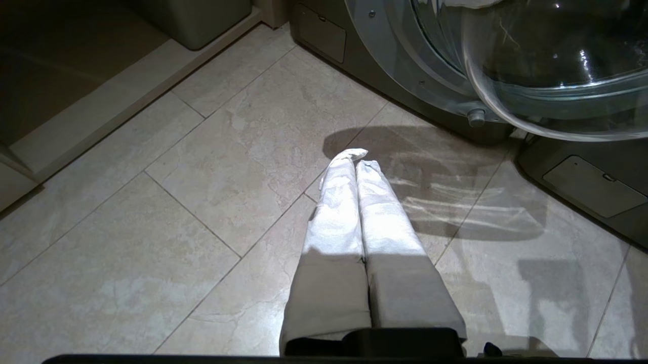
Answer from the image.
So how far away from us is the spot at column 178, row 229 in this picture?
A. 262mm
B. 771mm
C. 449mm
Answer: B.
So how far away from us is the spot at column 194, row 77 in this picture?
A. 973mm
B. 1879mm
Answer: A.
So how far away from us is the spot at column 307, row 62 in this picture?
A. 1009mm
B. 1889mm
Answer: A.
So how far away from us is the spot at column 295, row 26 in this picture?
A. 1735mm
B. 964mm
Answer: B.
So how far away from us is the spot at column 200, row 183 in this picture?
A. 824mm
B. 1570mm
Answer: A.
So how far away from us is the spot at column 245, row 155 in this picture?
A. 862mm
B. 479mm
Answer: A.
